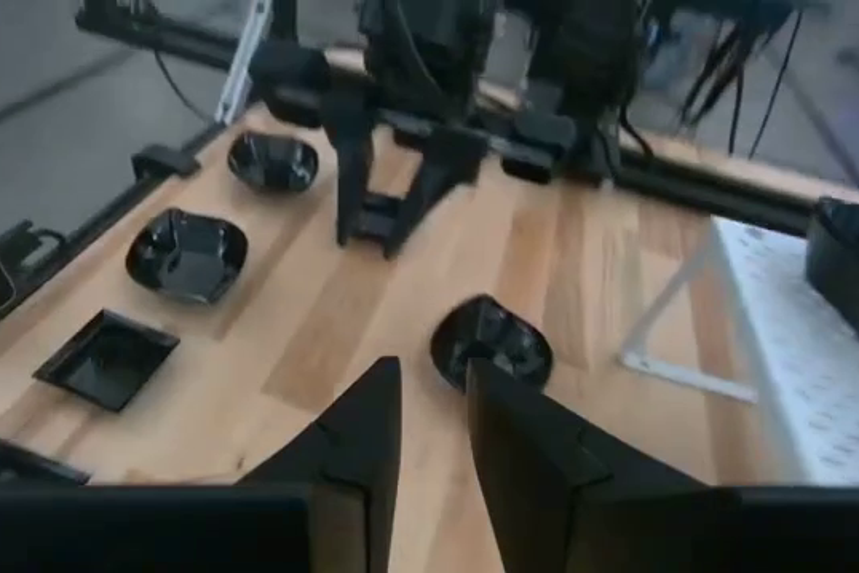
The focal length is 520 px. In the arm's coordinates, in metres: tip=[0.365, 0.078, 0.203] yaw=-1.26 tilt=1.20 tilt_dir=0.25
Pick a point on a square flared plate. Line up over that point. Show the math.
Square flared plate: at (102, 366)
Where the gripper would land: below the image
Error right in the image: about -0.164 m
Error up in the image: about 0.144 m
Image right, in the arm's axes = (cos(yaw), sin(yaw)) = (cos(-1.26), sin(-1.26)) = (0.306, -0.952)
Image up, in the arm's axes = (-sin(yaw), cos(yaw)) = (0.952, 0.306)
Move = error right * image right + error up * image up = -0.164 * (0.306, -0.952) + 0.144 * (0.952, 0.306) = (0.087, 0.200) m
Goal = tip + move = (0.365, 0.078) + (0.087, 0.200) = (0.452, 0.278) m
Distance to move = sqrt(0.087^2 + 0.200^2) = 0.218 m
Lined up before moving (within 0.02 m)? 0.218 >= 0.02, so no
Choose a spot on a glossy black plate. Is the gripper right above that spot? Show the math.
Glossy black plate: at (482, 332)
Where the gripper would land: below the image
Error right in the image: about 0.088 m
Error up in the image: about 0.188 m
Image right, in the arm's axes = (cos(yaw), sin(yaw)) = (cos(-1.26), sin(-1.26)) = (0.306, -0.952)
Image up, in the arm's axes = (-sin(yaw), cos(yaw)) = (0.952, 0.306)
Move = error right * image right + error up * image up = 0.088 * (0.306, -0.952) + 0.188 * (0.952, 0.306) = (0.206, -0.026) m
Goal = tip + move = (0.365, 0.078) + (0.206, -0.026) = (0.571, 0.052) m
Distance to move = sqrt(0.206^2 + (-0.026)^2) = 0.208 m
Lined up (within 0.02 m)? 0.208 >= 0.02, so no
